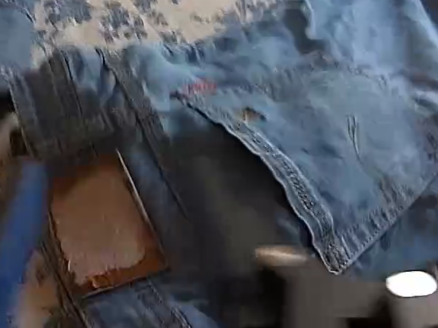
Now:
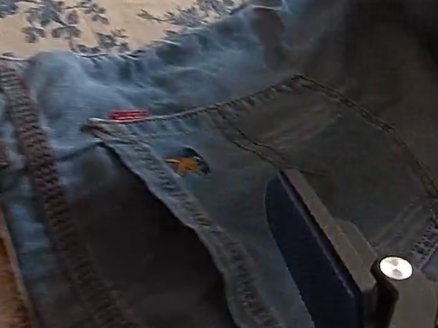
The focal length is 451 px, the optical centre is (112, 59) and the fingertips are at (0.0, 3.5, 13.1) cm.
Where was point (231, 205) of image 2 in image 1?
[284, 139]
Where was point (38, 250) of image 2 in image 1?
[154, 184]
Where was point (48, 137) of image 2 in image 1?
[151, 102]
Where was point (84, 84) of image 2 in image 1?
[167, 66]
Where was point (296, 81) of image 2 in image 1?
[322, 59]
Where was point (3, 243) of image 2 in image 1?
[127, 182]
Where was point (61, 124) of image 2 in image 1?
[158, 93]
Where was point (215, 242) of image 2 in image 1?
[274, 163]
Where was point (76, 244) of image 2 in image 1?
[179, 176]
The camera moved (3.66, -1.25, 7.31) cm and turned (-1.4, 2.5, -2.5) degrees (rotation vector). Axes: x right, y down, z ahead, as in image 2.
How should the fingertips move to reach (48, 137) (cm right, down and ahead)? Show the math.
Same point in image 1: (151, 102)
Lens distortion: small
Without the rotation = (151, 102) rotated by (1.4, -2.5, 2.5) degrees = (130, 92)
Parallax in x = 130 − 48 = 82 px
Pixels from centre = 130 − 112 = 18 px
Depth = (focal length × move right − pixels from centre × move ahead) ÷ parallax = (451 × 3.66 − 18 × 7.31) ÷ 82 = (1650.66 − 131.58) ÷ 82 = 1519.08 ÷ 82 = 18.5 cm
Right of the camera = (x − centre x) × depth ÷ focal length = (48 − 112) × 18.5 ÷ 451 = -2.6 cm
Down from the camera = (y − centre y) × depth ÷ focal length = (137 − 59) × 18.5 ÷ 451 = 3.2 cm
From the fingertips = (right, down, depth) − fingertips = (-2.6, 3.2, 18.5) − (0.0, 3.5, 13.1) = (-2.6, -0.3, 5.4) cm
Between the fingers? no
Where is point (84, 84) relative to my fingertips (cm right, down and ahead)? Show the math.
Same point in image 1: (167, 66)
Lens distortion: small
Without the rotation = (167, 66) rotated by (1.4, -2.5, 2.5) degrees = (147, 57)
Parallax in x = 147 − 84 = 63 px
Pixels from centre = 147 − 112 = 35 px
Depth = (focal length × move right − pixels from centre × move ahead) ÷ parallax = (451 × 3.66 − 35 × 7.31) ÷ 63 = (1650.66 − 255.85) ÷ 63 = 1394.81 ÷ 63 = 22.1 cm
Right of the camera = (x − centre x) × depth ÷ focal length = (84 − 112) × 22.1 ÷ 451 = -1.4 cm
Down from the camera = (y − centre y) × depth ÷ focal length = (84 − 59) × 22.1 ÷ 451 = 1.2 cm
From the fingertips = (right, down, depth) − fingertips = (-1.4, 1.2, 22.1) − (0.0, 3.5, 13.1) = (-1.4, -2.3, 9.0) cm
Between the fingers? no
